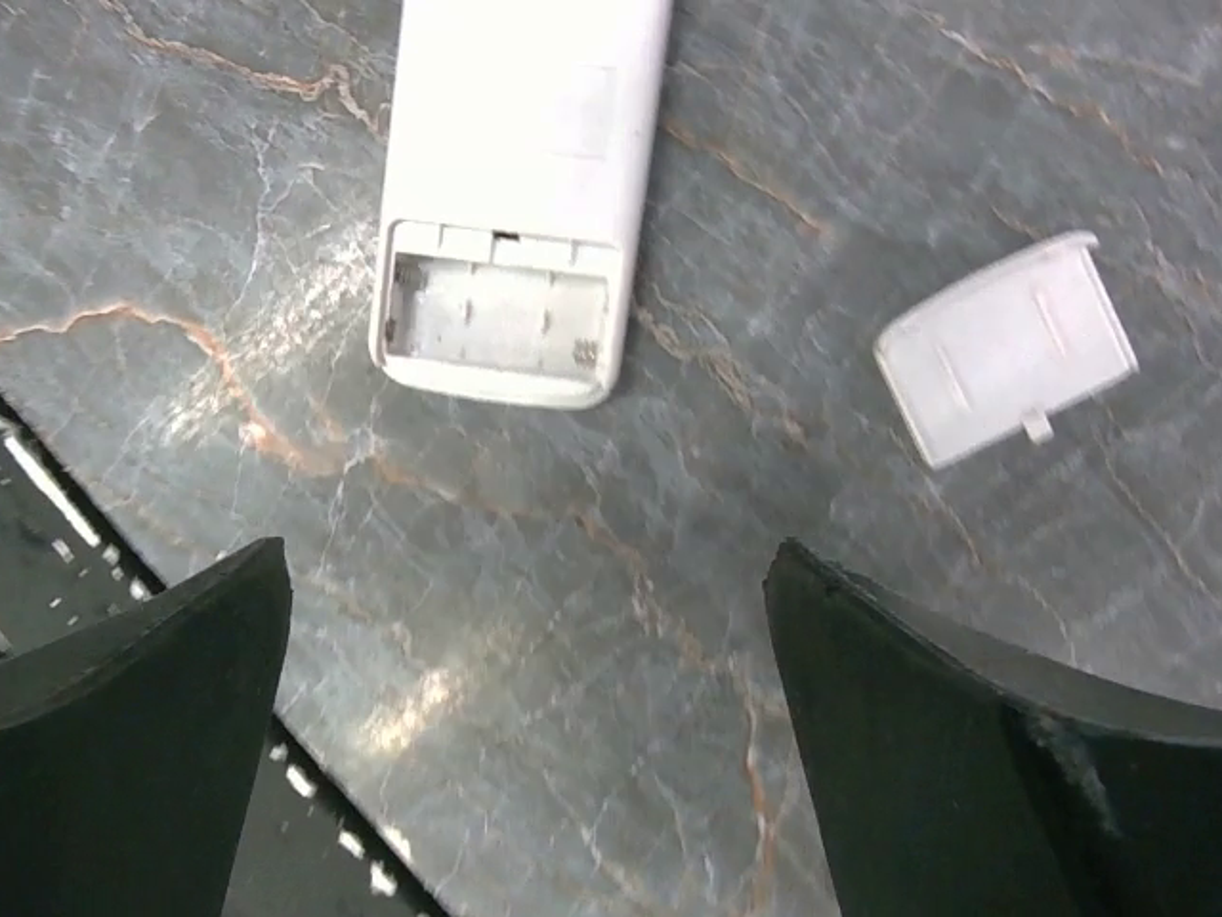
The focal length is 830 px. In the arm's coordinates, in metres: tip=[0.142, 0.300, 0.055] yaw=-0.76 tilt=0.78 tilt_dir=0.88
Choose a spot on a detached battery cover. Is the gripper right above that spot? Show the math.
Detached battery cover: pixel (1009, 348)
Going straight down, the gripper lands at: (544, 512)
Gap right in the image ≈ 0.102 m
Gap up in the image ≈ 0.038 m
Image right, in the arm's axes = (cos(yaw), sin(yaw)) = (cos(-0.76), sin(-0.76)) = (0.725, -0.689)
Image up, in the arm's axes = (-sin(yaw), cos(yaw)) = (0.689, 0.725)
Move = gap right × image right + gap up × image up = 0.102 × (0.725, -0.689) + 0.038 × (0.689, 0.725) = (0.100, -0.043) m
New position = tip + move = (0.142, 0.300) + (0.100, -0.043) = (0.242, 0.257) m
Length of the move = √(0.100² + (-0.043)²) = 0.109 m
Lined up (within 0.02 m)? 0.109 ≥ 0.02, so no
